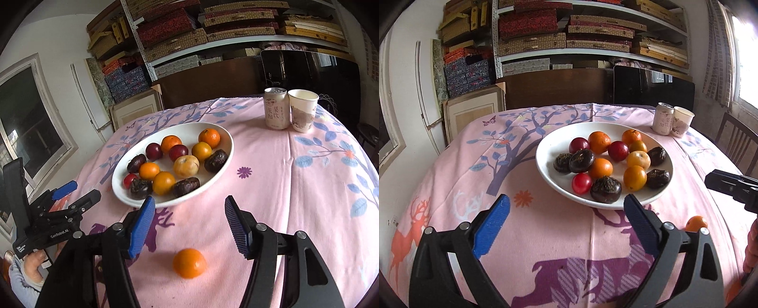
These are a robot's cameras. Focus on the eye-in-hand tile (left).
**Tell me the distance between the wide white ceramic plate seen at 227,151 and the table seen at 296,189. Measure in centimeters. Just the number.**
13.1

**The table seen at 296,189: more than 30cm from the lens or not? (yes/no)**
no

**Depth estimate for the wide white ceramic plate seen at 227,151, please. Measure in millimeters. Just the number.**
246

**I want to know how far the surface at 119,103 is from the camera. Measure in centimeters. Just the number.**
129.4

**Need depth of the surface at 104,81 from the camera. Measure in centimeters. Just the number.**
126.3

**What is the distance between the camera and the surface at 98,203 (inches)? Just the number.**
11.1

